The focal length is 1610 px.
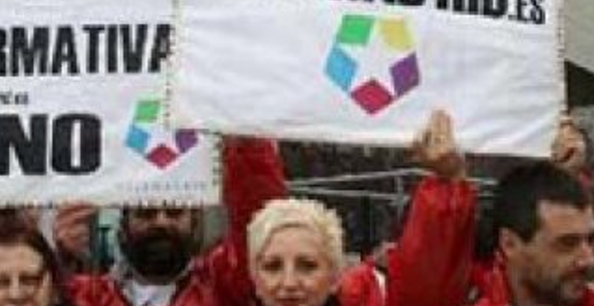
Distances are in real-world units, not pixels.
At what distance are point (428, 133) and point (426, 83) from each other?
0.68ft

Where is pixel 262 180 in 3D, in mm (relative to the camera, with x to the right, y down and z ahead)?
(-101, 80, 4760)

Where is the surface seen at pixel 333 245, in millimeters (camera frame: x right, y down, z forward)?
(87, 221, 3838)

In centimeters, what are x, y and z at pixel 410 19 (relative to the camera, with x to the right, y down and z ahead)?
(30, -36, 434)

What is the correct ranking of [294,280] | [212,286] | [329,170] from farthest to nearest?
1. [329,170]
2. [212,286]
3. [294,280]

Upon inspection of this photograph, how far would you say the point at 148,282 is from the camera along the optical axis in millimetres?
4995

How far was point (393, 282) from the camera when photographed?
4076mm

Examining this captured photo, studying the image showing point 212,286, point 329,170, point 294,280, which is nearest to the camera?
point 294,280

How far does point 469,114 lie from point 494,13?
32 cm

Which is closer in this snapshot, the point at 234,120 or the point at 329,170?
the point at 234,120

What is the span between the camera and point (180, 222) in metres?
5.08

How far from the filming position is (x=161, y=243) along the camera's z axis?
16.4 feet

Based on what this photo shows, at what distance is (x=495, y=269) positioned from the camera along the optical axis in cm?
390

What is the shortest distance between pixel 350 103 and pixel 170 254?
103 centimetres

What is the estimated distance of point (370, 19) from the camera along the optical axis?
14.1 feet

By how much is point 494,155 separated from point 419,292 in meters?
0.53

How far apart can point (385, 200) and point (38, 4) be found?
35.5 feet

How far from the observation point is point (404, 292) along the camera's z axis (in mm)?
4038

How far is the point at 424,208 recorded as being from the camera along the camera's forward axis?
395cm

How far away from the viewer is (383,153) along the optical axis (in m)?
18.8

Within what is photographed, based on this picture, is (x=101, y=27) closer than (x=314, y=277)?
No

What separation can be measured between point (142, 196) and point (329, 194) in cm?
1104

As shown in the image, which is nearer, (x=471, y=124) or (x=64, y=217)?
(x=471, y=124)
